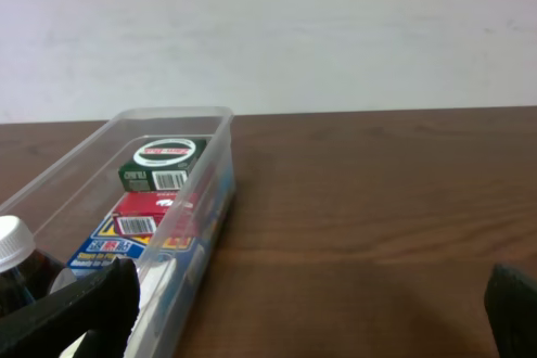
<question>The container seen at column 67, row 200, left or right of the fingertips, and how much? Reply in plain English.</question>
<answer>The left/right displacement of the container seen at column 67, row 200 relative to the tool tip is 211 mm left.</answer>
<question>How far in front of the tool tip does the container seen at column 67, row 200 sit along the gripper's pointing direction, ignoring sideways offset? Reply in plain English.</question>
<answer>For the fingertips to be even with the container seen at column 67, row 200, the arm must advance 186 mm.</answer>
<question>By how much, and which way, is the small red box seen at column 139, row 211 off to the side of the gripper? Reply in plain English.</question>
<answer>In the left-right direction, the small red box seen at column 139, row 211 is displaced from the claw by 149 mm left.</answer>
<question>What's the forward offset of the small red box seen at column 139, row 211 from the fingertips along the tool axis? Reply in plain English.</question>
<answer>The forward offset of the small red box seen at column 139, row 211 from the gripper's fingertips along the gripper's pointing direction is 183 mm.</answer>
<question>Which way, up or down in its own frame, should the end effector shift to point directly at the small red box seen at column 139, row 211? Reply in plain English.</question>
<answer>To aim directly at the small red box seen at column 139, row 211, the end effector must shift, in its own frame, down.</answer>
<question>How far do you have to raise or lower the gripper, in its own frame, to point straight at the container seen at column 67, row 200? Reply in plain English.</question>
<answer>For the arm to point straight at the container seen at column 67, row 200, its up/down shift in the end effector's frame is 84 mm down.</answer>
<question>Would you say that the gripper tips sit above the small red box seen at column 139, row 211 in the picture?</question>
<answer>No.</answer>
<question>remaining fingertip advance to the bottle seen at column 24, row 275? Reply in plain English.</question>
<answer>Looking down the gripper's axis, the fingertips are behind the bottle seen at column 24, row 275 by 85 mm.</answer>
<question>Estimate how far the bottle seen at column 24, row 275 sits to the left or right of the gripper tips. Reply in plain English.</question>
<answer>The arm's lateral step to align the jaws with the bottle seen at column 24, row 275 is 169 mm left.</answer>
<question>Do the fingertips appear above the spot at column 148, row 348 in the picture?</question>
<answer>Yes.</answer>
